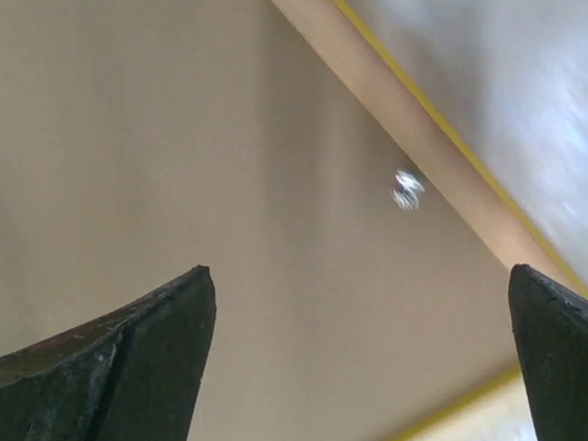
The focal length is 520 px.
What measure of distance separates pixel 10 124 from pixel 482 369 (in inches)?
8.69

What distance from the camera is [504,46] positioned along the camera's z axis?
0.548 ft

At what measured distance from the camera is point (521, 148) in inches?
7.07

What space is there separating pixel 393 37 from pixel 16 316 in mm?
218

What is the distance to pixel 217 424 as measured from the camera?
0.271m

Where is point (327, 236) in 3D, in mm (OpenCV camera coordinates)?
(14, 6, 211)

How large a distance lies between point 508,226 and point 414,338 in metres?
0.065

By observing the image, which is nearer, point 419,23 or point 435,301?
point 419,23

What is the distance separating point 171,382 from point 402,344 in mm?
128

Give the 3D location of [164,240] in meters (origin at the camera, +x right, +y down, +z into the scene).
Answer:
(-0.054, 0.008, 0.232)

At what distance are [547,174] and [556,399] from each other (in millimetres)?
102

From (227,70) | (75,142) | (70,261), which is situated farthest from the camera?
(70,261)

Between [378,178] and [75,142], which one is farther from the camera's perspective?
[75,142]

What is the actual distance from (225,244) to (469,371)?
120mm

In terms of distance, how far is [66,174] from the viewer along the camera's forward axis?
23.0 cm

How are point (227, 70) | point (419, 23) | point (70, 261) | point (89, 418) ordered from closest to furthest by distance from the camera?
point (89, 418) → point (419, 23) → point (227, 70) → point (70, 261)

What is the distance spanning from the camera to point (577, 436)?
9.3cm

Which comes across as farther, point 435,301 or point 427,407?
point 427,407

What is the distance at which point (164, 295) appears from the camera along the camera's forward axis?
12.1cm

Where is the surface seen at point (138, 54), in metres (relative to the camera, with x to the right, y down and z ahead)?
(-0.056, -0.061, 0.200)

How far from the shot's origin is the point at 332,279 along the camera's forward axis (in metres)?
0.218

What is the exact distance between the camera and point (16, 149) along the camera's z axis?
229 millimetres

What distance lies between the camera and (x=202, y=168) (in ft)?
0.702
